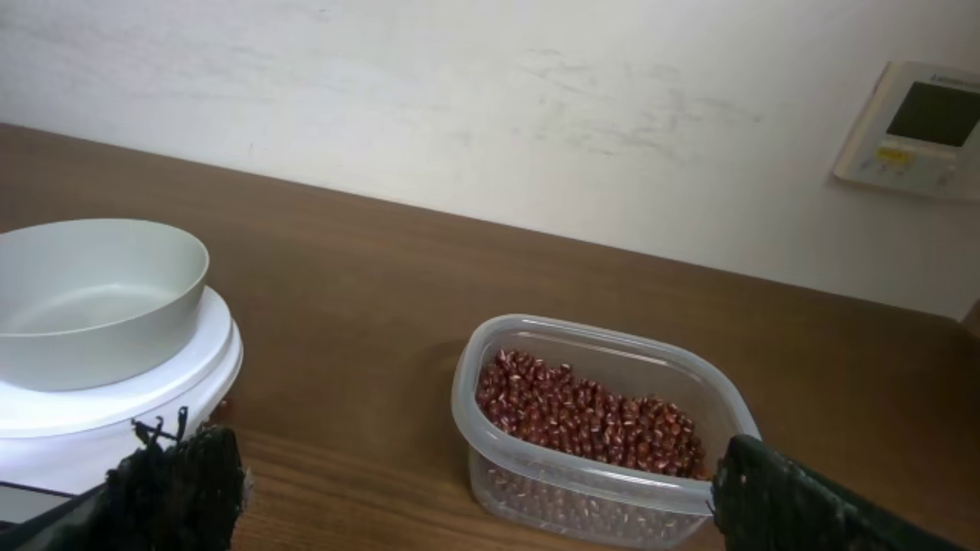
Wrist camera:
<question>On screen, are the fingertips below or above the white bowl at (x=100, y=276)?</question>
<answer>Below</answer>
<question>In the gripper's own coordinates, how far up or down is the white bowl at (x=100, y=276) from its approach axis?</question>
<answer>60mm down</answer>
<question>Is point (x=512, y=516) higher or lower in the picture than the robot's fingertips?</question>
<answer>Lower</answer>
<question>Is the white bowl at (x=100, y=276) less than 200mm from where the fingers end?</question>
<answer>No</answer>
